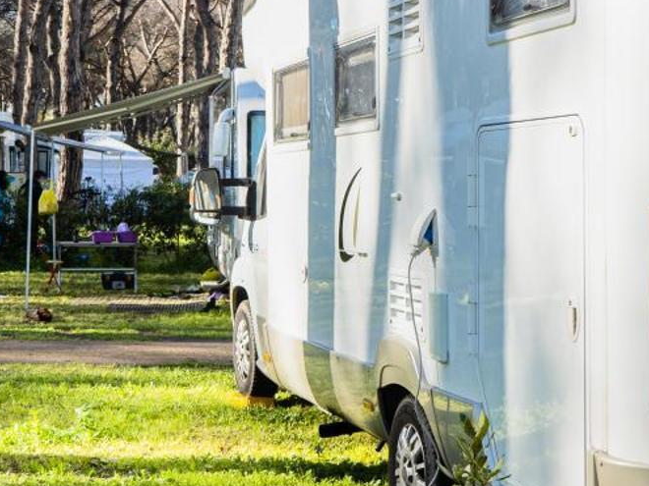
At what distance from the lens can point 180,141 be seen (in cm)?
4489

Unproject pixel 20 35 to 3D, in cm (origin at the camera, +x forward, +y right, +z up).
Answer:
(2725, -590, 402)

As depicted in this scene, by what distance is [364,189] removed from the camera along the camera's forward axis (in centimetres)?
634

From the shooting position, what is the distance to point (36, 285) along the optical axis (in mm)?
18042

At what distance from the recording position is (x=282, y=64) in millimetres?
7768

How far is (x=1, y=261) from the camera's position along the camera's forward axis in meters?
20.1

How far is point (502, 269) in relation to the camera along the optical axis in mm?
4811

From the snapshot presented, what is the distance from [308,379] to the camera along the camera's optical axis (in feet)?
24.4

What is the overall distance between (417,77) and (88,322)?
926cm

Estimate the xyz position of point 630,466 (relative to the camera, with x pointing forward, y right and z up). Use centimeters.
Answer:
(402, 83, -61)

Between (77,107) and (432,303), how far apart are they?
57.8 ft

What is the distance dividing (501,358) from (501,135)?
74cm

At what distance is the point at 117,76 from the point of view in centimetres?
3934

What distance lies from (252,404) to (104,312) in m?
6.21

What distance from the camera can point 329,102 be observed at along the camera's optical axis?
22.6 feet

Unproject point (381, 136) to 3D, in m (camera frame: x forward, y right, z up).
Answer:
(6.10, 0.23, 0.45)
